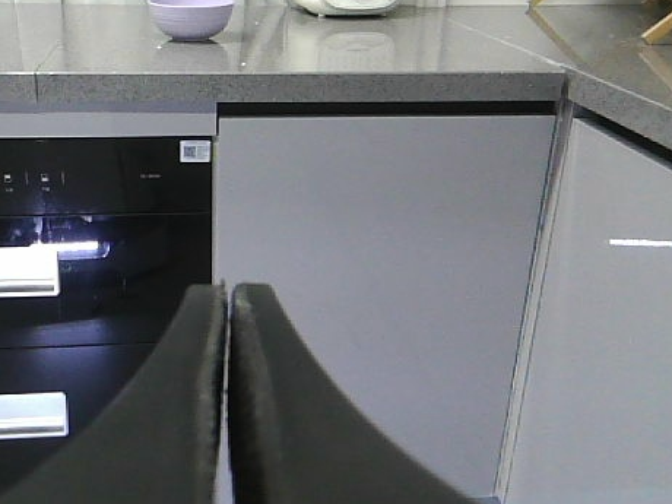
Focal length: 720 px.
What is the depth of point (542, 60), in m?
1.010
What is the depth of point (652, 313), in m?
0.808
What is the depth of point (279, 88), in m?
0.929
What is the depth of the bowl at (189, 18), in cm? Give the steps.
Real size ~ 11.5 cm
Endpoints: (152, 18), (228, 18)
Size in pixels = 228 - 152 = 76 px
Depth = focal length * real size / size in pixels = 720 * 11.5 / 76 = 108.9 cm
